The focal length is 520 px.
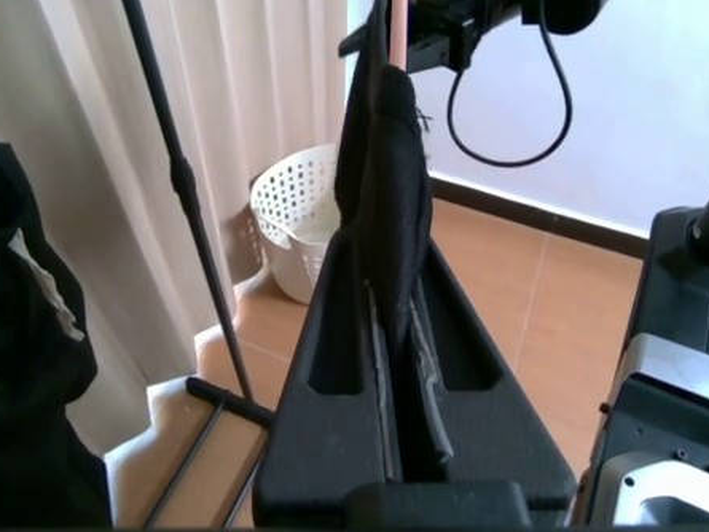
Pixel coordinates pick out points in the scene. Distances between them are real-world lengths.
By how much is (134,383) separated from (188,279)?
28.9 centimetres

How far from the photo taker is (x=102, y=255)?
959mm

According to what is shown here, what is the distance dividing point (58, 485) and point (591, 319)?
148.5cm

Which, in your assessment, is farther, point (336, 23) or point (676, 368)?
point (336, 23)

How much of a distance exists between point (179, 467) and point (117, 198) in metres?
0.72

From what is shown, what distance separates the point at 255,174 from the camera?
1.40 meters

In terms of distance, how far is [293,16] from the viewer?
1.26 metres

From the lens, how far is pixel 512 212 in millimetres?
1812

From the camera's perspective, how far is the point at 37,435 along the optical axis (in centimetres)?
41.7

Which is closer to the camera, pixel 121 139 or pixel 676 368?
pixel 676 368

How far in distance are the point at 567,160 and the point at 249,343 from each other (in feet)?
3.65

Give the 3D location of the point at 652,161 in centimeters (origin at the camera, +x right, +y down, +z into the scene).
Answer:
(84.4, -29.7, 147.8)

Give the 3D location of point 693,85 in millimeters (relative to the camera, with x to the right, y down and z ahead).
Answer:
(839, -448, 1286)

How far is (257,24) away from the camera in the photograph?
44.78 inches

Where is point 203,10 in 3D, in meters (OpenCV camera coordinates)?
(-0.284, -0.479, 0.953)

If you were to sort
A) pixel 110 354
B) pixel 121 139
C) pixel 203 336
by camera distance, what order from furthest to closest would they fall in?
1. pixel 203 336
2. pixel 110 354
3. pixel 121 139

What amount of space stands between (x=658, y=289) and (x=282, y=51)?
1.04 meters

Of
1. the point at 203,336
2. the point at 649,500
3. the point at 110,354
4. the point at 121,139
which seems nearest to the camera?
the point at 649,500

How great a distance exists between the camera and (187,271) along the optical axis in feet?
4.10

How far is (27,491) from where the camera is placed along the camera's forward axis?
1.267 ft

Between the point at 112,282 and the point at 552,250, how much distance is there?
4.442 feet

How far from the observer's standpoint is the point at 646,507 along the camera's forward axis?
1.426 feet

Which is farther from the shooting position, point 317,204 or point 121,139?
point 317,204
